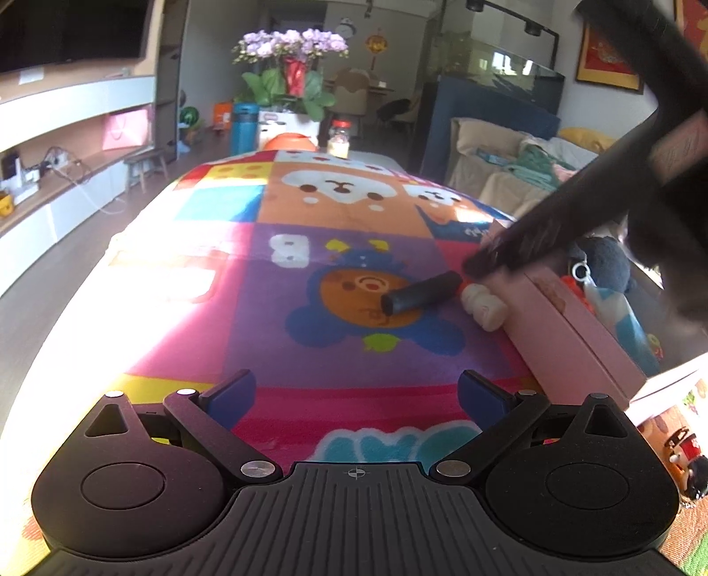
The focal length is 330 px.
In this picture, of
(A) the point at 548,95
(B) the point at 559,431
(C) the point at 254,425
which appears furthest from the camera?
(A) the point at 548,95

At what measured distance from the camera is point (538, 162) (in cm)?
134.8

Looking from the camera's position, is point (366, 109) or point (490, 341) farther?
point (366, 109)

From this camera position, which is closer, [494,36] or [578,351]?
[578,351]

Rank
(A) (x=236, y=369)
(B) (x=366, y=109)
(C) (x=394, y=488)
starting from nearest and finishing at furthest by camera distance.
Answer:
(C) (x=394, y=488)
(A) (x=236, y=369)
(B) (x=366, y=109)

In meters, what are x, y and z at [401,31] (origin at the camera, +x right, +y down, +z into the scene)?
(0.753, -4.193, 4.076)

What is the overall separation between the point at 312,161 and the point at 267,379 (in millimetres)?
411

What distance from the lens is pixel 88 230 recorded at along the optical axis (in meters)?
1.233

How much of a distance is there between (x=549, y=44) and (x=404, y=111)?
2.017 metres

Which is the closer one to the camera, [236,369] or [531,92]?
[236,369]

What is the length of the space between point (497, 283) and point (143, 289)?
0.287 metres

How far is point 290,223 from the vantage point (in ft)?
1.088

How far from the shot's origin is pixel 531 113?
1.778 m

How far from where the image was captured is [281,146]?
29.51 inches

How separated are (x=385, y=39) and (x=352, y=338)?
575.6cm

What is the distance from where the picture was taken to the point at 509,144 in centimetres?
169.4

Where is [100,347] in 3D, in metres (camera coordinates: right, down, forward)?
(-0.166, 0.036, 0.167)

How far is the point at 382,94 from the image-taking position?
359.4cm

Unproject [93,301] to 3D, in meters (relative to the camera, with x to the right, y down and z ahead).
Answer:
(-0.202, 0.007, 0.198)

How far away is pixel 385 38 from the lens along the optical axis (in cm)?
419.9

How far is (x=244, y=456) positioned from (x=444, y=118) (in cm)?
222.0

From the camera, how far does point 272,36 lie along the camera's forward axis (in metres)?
0.854

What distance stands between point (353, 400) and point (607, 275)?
26.6cm
